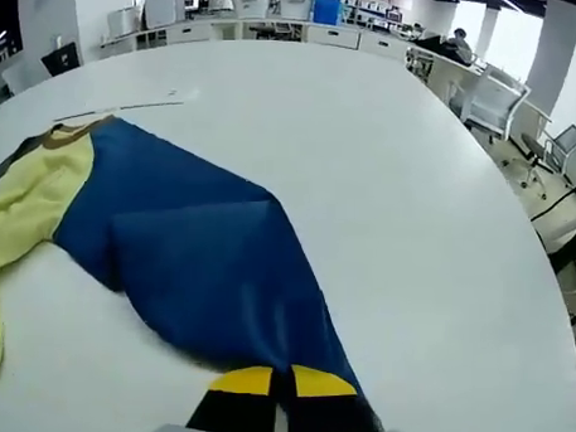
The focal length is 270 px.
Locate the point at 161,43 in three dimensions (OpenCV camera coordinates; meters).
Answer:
(-1.738, -2.520, 2.880)

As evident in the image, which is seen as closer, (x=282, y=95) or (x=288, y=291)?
(x=288, y=291)

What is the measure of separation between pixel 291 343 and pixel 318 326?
0.016 m

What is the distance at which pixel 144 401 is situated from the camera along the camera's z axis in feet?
0.304

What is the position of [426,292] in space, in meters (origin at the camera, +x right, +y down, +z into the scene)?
(0.090, 0.047, 0.149)

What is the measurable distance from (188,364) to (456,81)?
2609 mm

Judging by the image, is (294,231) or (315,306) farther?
(294,231)

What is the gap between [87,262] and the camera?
0.465 feet

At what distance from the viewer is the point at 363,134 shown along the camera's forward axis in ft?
0.936

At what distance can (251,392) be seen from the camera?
0.076 meters

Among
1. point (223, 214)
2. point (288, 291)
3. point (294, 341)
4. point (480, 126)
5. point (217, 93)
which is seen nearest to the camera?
point (294, 341)

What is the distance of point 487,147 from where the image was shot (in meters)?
2.130

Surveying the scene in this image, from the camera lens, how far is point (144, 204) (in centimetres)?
18.0

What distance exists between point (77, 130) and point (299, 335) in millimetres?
384

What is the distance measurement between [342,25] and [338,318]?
2.332 meters

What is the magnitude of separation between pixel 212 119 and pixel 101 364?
27.1 cm

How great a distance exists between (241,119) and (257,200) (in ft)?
0.498

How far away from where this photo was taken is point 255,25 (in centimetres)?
325.5

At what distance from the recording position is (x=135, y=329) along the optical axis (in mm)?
119

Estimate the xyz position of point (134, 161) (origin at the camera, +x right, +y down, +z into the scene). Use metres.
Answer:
(-0.144, -0.055, 0.217)

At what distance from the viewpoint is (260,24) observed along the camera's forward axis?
325.2cm

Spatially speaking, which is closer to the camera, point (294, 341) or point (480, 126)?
point (294, 341)

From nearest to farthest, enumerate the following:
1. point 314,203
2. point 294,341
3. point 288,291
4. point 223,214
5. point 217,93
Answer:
point 294,341 < point 288,291 < point 223,214 < point 314,203 < point 217,93
